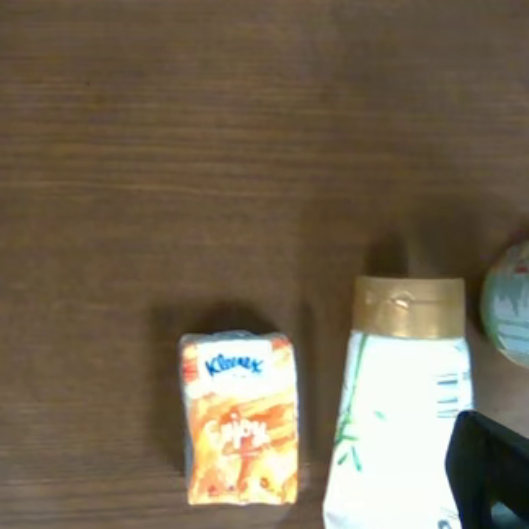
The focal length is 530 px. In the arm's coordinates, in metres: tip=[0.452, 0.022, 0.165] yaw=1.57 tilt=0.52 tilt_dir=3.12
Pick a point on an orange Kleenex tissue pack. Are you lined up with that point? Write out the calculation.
Orange Kleenex tissue pack: pixel (239, 363)
Where the gripper would land: (184, 353)
Error right in the picture ≈ 0.025 m
Error up in the picture ≈ -0.004 m
Picture right, in the arm's axes = (cos(yaw), sin(yaw)) = (cos(1.57), sin(1.57)) = (0.001, 1.000)
Picture up, in the arm's axes = (-sin(yaw), cos(yaw)) = (-1.000, 0.001)
Move = error right × picture right + error up × picture up = 0.025 × (0.001, 1.000) + (-0.004) × (-1.000, 0.001) = (0.004, 0.025) m
Target = tip + move = (0.452, 0.022) + (0.004, 0.025) = (0.456, 0.047) m
Length of the move = √(0.004² + 0.025²) = 0.025 m
Lined up (within 0.02 m)? 0.025 ≥ 0.02, so no
